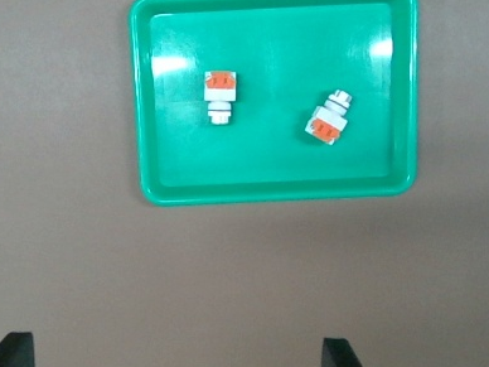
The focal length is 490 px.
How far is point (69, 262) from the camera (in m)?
0.643
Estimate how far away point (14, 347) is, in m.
0.137
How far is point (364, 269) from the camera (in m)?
0.641
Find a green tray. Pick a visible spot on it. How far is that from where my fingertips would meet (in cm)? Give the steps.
Where the fingertips would meet: pixel (178, 366), depth ≈ 16.4 cm
Green tray: pixel (296, 43), depth ≈ 59.6 cm
Ahead = object depth − fingertip depth = 59.6 − 16.4 = 43.2 cm
Right of the fingertips ≈ 11.7 cm
Down from the fingertips ≈ -23.1 cm
Distance = √(ahead² + right² + down²) = √(43.2² + 11.7² + (-23.1)²) = 50.4 cm
